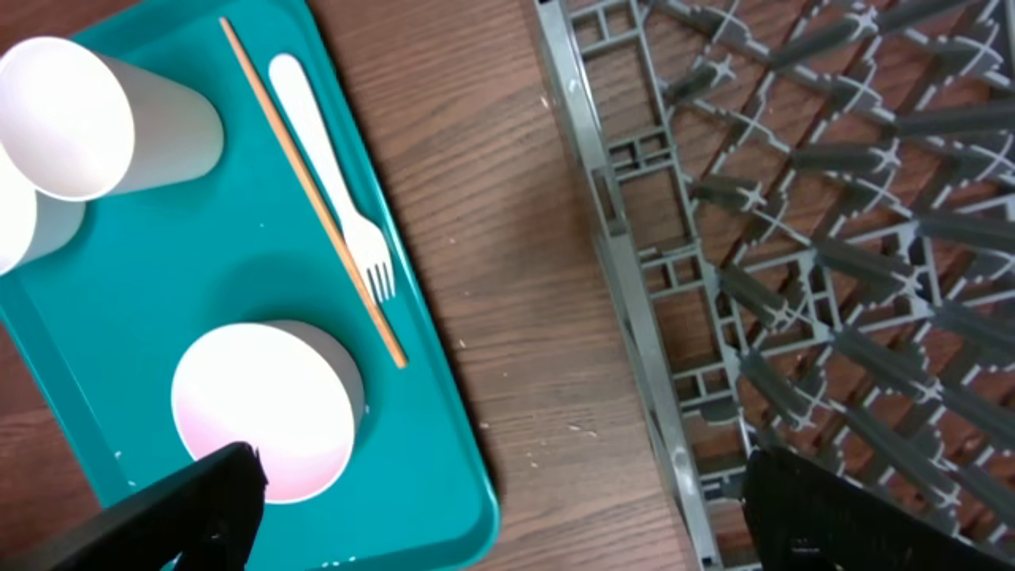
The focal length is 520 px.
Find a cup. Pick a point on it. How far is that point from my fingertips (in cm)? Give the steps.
Where the fingertips would meet: pixel (501, 472), depth: about 9.5 cm
Cup: pixel (111, 132), depth: about 25.4 cm
Forward = object depth - fingertip depth = 25.4 - 9.5 = 15.9 cm
Right of the fingertips: about -19.5 cm
Down from the fingertips: about -11.0 cm
Distance = sqrt(forward^2 + right^2 + down^2) = sqrt(15.9^2 + (-19.5)^2 + (-11.0)^2) = 27.5 cm
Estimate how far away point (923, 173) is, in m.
0.277
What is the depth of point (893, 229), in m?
0.275
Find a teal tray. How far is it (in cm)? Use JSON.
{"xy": [199, 254], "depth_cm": 34.6}
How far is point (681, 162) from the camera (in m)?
0.293
